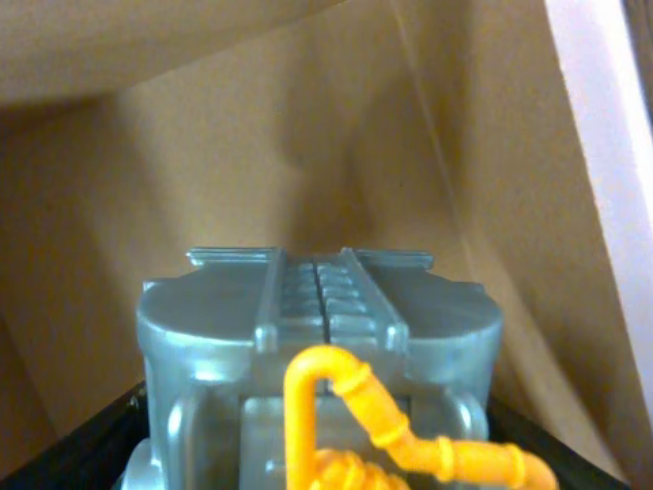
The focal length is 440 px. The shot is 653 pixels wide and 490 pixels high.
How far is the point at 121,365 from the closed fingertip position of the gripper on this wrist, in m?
0.11

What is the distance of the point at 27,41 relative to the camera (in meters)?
0.10

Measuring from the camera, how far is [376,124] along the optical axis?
0.15 m

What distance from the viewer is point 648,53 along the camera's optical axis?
149mm

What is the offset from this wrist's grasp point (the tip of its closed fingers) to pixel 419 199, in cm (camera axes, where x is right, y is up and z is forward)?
(3.8, 5.1, 6.4)

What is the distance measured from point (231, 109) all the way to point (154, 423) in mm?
117

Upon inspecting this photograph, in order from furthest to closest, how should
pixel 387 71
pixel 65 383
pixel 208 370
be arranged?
pixel 65 383, pixel 387 71, pixel 208 370

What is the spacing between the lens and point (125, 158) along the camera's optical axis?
0.523 ft

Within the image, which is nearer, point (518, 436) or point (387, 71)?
point (518, 436)

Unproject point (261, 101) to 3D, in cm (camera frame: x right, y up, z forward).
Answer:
(-2.3, 5.1, 15.5)

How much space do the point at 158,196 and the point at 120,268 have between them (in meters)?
0.03

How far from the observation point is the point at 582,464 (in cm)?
6.2

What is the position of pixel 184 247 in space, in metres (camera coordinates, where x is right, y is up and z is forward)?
(-0.054, -0.001, 0.164)

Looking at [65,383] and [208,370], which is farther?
[65,383]

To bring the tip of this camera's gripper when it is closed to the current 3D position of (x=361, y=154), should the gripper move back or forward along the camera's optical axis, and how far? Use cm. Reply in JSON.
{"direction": "forward", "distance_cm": 6.2}

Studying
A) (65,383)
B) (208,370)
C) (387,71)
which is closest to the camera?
(208,370)

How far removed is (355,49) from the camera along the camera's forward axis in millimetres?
151

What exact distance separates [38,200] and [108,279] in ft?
0.13

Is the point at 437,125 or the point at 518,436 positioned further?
the point at 437,125

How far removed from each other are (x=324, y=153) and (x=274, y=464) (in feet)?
0.38

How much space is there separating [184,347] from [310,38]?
0.12 m

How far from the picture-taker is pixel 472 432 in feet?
0.21

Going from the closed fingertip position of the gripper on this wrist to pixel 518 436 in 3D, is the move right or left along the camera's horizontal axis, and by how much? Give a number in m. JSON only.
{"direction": "right", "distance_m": 0.035}

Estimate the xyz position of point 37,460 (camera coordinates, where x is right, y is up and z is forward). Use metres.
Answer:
(-0.040, -0.030, 0.058)

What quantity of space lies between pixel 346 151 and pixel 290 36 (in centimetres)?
4.4

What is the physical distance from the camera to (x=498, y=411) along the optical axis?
0.256 ft

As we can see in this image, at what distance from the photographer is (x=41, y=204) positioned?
0.533 feet
